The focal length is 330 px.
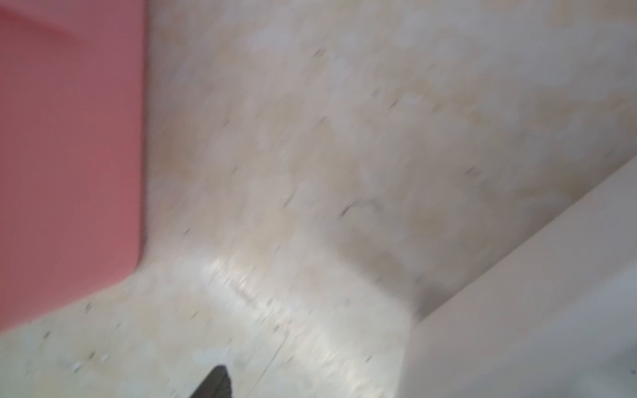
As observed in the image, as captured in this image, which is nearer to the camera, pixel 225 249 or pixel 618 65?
pixel 618 65

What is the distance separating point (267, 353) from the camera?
156 millimetres

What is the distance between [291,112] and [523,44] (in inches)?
3.48

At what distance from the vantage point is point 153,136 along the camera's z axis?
0.534 ft

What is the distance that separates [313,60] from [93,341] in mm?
189

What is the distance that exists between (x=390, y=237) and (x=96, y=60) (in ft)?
0.448

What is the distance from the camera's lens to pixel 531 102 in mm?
107

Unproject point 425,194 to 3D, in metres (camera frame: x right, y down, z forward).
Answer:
(0.041, -0.002, 0.123)

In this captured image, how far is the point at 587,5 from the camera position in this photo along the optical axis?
0.323 ft

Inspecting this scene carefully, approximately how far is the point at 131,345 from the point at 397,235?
154 mm

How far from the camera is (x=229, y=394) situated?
0.095 m

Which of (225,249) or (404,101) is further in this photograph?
(225,249)

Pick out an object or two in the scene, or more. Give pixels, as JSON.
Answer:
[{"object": "white wall", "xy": [578, 255]}]

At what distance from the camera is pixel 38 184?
4.73 inches

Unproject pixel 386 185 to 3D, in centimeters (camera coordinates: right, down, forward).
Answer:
(2.7, -0.5, 12.7)

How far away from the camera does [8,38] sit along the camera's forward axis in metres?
0.104

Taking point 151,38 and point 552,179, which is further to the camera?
point 151,38

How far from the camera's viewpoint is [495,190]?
0.114 meters
